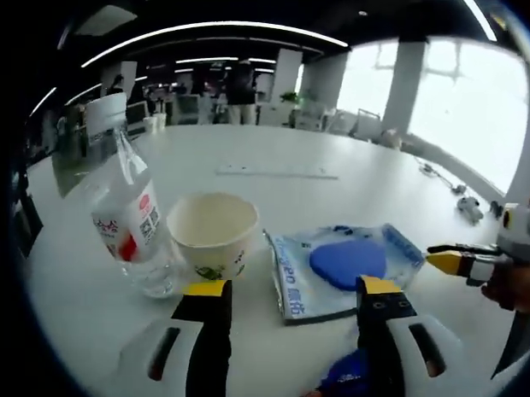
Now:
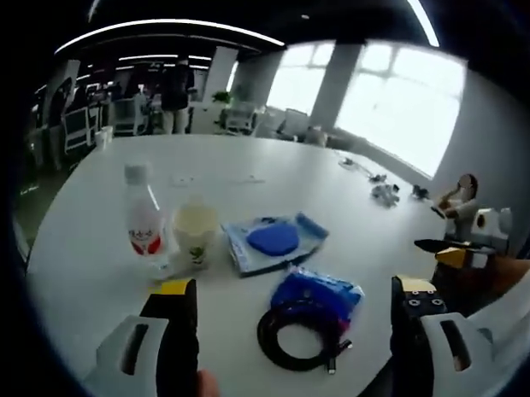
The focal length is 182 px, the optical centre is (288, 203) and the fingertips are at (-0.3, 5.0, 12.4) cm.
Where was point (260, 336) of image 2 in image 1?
out of view
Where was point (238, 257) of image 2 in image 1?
[286, 290]
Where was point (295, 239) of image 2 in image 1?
[381, 264]
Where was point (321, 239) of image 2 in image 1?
[416, 267]
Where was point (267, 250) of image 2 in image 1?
[338, 280]
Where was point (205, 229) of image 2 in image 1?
[233, 238]
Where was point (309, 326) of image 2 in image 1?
out of view
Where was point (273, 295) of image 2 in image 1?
[332, 366]
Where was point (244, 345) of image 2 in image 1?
out of view
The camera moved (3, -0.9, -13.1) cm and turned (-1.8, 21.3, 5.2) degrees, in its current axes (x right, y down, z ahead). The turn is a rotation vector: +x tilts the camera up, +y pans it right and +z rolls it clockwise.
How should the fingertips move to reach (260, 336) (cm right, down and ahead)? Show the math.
Same point in image 1: out of view, so can't triangulate
Estimated depth: about 18.7 cm
Right of the camera: about -3.7 cm
Down from the camera: about 17.3 cm
From the fingertips = (right, down, depth) - fingertips = (-3.7, 17.3, 18.7) - (-0.3, 5.0, 12.4) = (-3.4, 12.3, 6.3) cm
Would the fingertips close on that exact spot? no
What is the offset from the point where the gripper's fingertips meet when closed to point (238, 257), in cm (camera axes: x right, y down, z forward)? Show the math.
Same point in image 1: (286, 290)
Lens distortion: small
Corrected for the turn = (286, 290) rotated by (1.8, -21.3, -5.2) degrees = (224, 292)
Shift in y = 292 - 257 = 35 px
Pixels from centre = 292 - 203 = 89 px
Depth = (focal length * move down - pixels from centre * move ahead) / shift = (182 * (-0.9) - 89 * (-13.1)) / 35 = (-163.8 - (-1165.9)) / 35 = 1002.1 / 35 = 28.6 cm
Right of the camera: about -8.3 cm
Down from the camera: about 9.0 cm
From the fingertips = (right, down, depth) - fingertips = (-8.3, 9.0, 28.6) - (-0.3, 5.0, 12.4) = (-8.0, 4.0, 16.2) cm
Would the fingertips close on that exact spot? no
